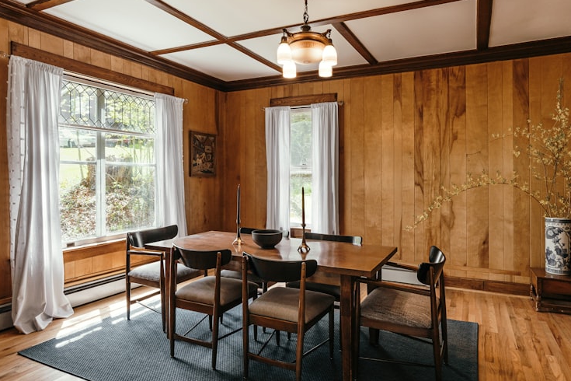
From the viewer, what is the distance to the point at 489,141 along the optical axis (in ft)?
13.5

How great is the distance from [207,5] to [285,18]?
2.15 feet

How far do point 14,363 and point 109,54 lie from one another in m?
2.87

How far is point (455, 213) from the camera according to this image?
4298 millimetres

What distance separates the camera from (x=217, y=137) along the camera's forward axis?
5543 mm

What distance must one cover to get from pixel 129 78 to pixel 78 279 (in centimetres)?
213

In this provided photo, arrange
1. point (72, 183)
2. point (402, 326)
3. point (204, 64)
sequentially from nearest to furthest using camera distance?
point (402, 326) < point (72, 183) < point (204, 64)

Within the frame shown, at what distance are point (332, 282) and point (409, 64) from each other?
3038 millimetres

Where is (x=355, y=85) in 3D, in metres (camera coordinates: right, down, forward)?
(0.88, -1.32, 4.75)

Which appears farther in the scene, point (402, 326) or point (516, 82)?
point (516, 82)

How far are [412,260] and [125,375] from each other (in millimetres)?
3225

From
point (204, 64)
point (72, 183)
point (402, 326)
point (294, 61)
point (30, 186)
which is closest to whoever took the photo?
point (402, 326)

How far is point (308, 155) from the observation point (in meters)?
5.12

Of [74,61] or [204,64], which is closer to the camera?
[74,61]

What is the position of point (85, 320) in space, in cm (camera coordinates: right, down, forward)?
(-172, 112, 347)

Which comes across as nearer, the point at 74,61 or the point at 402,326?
the point at 402,326

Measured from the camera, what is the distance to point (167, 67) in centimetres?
465

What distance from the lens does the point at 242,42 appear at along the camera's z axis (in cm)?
389

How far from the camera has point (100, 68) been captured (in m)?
3.91

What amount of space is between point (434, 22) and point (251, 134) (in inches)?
115

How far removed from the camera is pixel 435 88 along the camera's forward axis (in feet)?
14.1

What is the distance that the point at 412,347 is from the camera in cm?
292

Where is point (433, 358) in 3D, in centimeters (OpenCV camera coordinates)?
(105, 118, 278)
